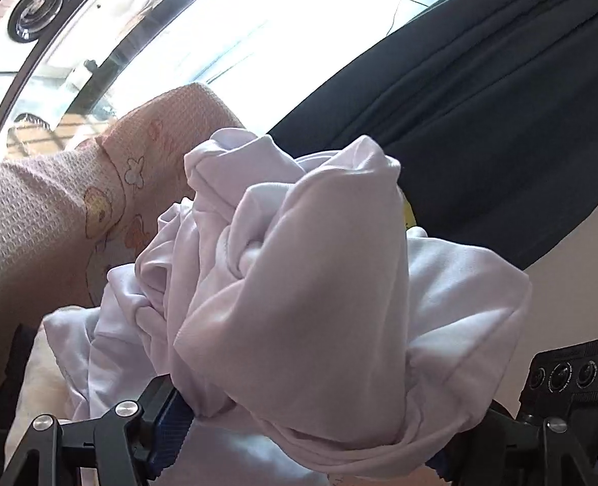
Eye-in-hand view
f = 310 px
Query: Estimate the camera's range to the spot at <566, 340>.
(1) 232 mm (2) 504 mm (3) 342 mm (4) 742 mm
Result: 2
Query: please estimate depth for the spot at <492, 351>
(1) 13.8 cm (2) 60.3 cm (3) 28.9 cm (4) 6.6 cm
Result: 4
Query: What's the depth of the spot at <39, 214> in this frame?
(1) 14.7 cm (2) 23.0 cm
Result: 2
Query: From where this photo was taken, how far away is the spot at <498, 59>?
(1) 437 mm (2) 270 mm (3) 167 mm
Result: 1
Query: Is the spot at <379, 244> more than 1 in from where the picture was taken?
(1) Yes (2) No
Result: 1
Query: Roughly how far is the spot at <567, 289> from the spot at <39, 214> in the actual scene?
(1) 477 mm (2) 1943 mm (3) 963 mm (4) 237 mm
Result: 3
